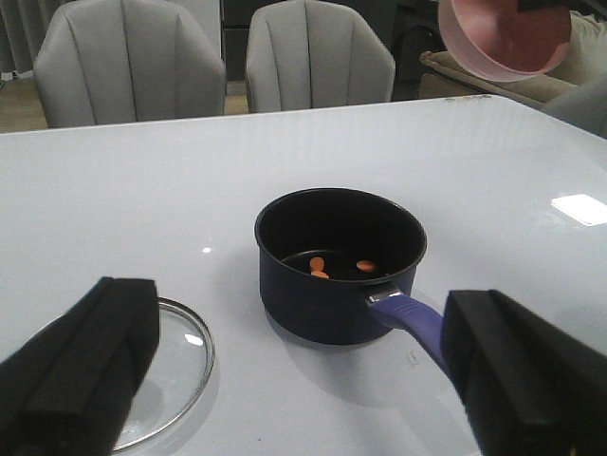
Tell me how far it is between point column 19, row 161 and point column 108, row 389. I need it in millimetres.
781mm

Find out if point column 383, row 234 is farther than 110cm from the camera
No

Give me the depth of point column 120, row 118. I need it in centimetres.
128.7cm

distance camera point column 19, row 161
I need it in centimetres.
73.3cm

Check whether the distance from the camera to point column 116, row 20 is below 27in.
No

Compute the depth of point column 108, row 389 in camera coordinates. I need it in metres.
0.077m

